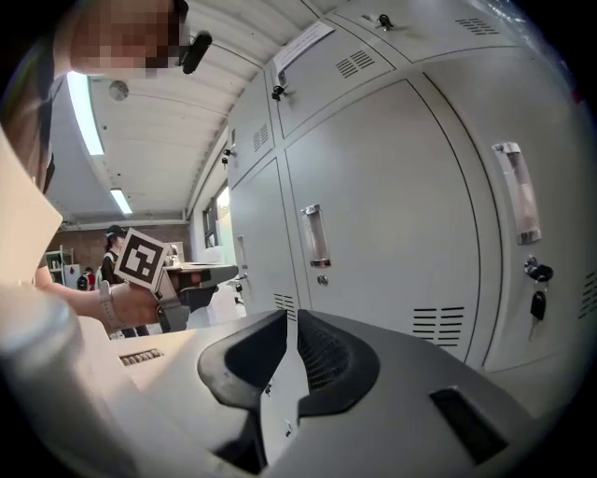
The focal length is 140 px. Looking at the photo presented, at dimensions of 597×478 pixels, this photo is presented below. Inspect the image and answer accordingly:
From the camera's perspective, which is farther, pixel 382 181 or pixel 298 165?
pixel 298 165

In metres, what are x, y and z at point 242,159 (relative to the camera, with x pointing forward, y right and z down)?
(0.408, -0.176, -0.260)

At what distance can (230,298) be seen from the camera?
5.138 feet

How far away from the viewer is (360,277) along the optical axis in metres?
0.194

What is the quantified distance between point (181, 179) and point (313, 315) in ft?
9.722

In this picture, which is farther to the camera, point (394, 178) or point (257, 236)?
point (257, 236)

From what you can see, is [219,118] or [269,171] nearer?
[269,171]

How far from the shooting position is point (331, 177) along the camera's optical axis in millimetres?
214

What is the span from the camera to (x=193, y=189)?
2286 millimetres

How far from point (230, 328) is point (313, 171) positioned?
0.818ft

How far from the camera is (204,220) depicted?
2716 millimetres

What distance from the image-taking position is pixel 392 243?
0.162 m

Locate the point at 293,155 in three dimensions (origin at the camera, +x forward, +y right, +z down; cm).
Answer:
(26.5, -0.8, -17.1)

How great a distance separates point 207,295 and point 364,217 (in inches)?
11.65

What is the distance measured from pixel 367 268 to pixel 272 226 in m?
0.220

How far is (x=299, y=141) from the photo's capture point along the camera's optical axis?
250 mm

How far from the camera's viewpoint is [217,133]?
1.399 m

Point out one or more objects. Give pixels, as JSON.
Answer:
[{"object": "dark key", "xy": [538, 302]}]
